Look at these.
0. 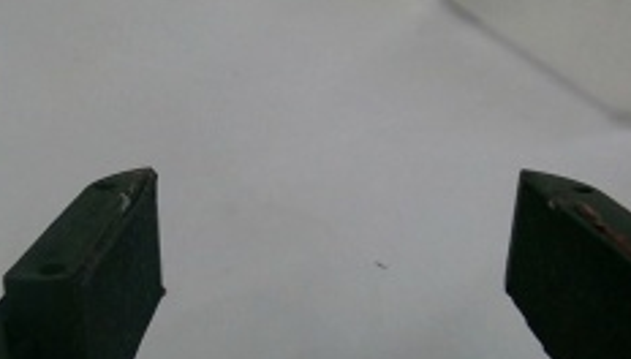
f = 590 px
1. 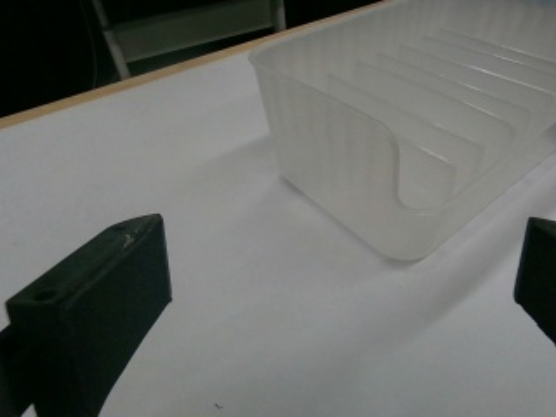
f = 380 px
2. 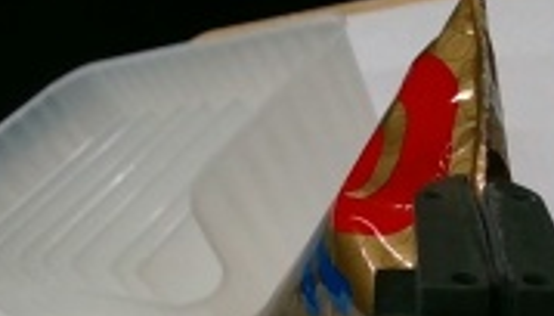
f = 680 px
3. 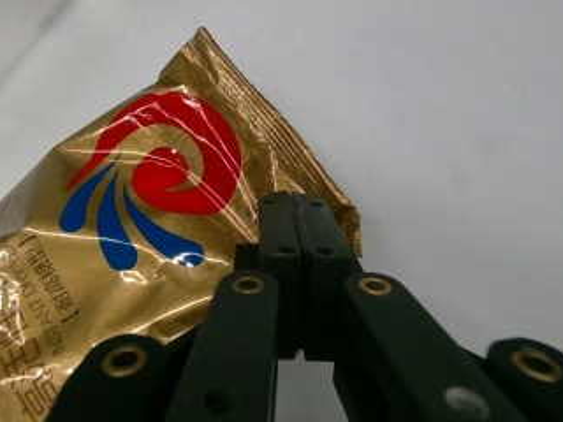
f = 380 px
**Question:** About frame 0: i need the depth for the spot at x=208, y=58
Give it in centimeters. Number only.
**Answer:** 28.0

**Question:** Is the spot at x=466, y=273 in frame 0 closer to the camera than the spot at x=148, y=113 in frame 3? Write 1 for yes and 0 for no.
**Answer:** 0

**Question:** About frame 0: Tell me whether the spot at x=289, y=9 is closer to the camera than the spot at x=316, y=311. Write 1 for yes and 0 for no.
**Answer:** 0

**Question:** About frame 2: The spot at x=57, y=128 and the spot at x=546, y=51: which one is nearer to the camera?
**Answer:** spot at x=546, y=51

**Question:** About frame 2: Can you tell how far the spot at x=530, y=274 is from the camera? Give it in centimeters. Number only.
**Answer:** 7.6

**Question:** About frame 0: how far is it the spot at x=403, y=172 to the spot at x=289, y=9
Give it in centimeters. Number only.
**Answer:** 12.4

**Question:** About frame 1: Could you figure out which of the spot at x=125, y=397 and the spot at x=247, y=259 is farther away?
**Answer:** spot at x=247, y=259

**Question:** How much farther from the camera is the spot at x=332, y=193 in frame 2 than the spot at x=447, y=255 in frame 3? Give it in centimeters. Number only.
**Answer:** 16.5

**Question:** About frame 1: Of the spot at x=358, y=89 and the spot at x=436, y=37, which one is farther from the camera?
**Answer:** spot at x=436, y=37

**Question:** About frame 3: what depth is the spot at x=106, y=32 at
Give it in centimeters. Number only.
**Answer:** 17.5

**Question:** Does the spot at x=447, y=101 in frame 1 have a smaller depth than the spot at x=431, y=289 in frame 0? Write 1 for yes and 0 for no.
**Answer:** 0

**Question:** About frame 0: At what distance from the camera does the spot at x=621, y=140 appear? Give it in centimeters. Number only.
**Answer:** 23.5

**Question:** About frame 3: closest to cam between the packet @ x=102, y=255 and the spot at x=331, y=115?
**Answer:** packet @ x=102, y=255

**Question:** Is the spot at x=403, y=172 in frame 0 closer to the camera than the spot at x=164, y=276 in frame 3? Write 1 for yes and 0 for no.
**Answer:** 0

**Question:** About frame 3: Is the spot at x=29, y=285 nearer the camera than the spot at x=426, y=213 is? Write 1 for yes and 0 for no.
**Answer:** 1

